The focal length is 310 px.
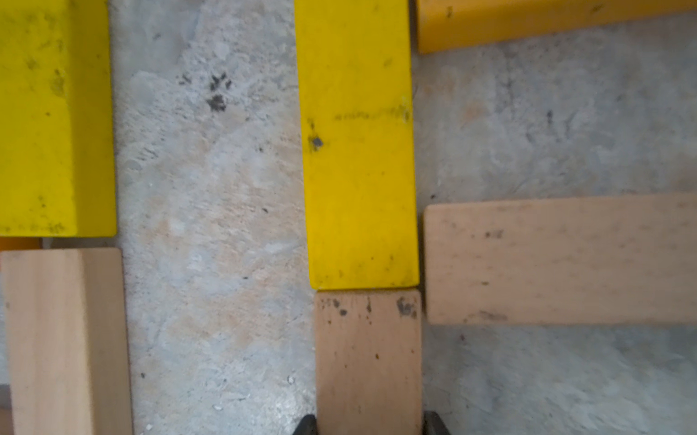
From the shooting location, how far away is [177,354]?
108mm

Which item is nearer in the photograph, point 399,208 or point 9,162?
point 399,208

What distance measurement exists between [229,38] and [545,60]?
0.098 meters

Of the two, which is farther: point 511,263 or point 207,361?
point 207,361

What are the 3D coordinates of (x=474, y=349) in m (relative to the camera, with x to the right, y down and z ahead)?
(0.039, 0.038, 0.090)

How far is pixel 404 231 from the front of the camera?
8.0 centimetres

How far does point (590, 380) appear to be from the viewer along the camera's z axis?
84 millimetres

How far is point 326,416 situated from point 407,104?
0.262ft

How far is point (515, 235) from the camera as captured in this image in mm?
75

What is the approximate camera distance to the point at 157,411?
0.355ft

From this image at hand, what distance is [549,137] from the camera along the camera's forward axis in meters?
0.090

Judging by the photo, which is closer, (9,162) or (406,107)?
(406,107)

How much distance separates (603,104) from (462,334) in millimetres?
74

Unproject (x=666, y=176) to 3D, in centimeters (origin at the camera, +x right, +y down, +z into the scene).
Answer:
(9.0, -1.1, 8.3)

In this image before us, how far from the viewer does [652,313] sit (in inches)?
2.72

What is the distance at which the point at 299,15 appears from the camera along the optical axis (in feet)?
0.287

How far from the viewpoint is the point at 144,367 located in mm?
110

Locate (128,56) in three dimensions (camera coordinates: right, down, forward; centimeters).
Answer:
(-7.4, -5.0, 11.5)

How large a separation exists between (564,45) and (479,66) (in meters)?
0.024

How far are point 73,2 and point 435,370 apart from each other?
0.152 metres

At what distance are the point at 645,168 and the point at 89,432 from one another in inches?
7.21
